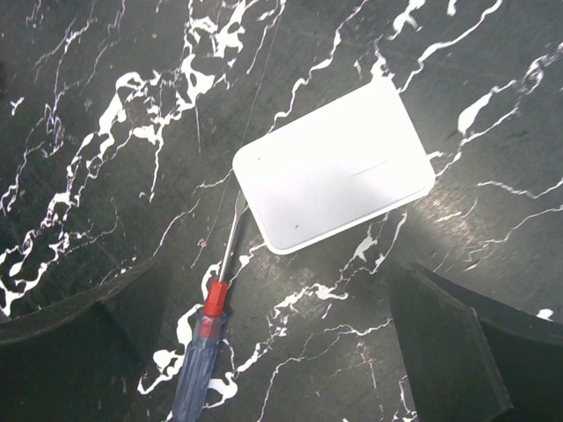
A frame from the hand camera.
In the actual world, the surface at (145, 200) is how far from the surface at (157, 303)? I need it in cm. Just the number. 15.1
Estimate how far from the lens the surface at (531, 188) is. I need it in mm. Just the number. 217
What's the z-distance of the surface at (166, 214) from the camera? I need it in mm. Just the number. 267
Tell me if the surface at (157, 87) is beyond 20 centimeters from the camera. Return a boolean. true
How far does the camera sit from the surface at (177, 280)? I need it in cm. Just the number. 26.8
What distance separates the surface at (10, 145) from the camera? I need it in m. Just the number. 0.294
